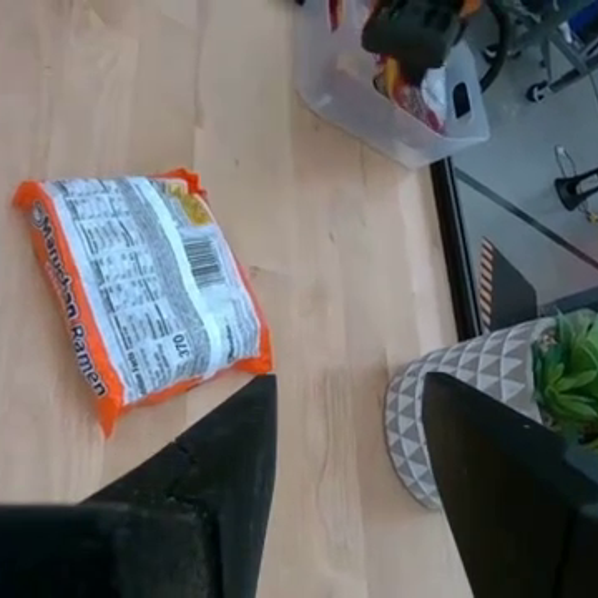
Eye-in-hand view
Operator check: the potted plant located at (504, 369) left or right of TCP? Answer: The answer is right.
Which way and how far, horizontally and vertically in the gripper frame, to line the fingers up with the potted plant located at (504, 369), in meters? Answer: Go 0.125m to the right and 0.109m down.
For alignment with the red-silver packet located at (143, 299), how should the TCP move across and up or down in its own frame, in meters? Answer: Move 0.090m to the left and 0.042m down.
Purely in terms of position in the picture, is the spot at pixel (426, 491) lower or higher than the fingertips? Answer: The spot at pixel (426, 491) is lower in the picture.
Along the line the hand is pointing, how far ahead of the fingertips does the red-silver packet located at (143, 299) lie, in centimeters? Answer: Around 16.6cm to go.
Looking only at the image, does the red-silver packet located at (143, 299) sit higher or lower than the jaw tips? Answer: The red-silver packet located at (143, 299) is higher in the image.
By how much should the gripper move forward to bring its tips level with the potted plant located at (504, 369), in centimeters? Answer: About 21.7cm.
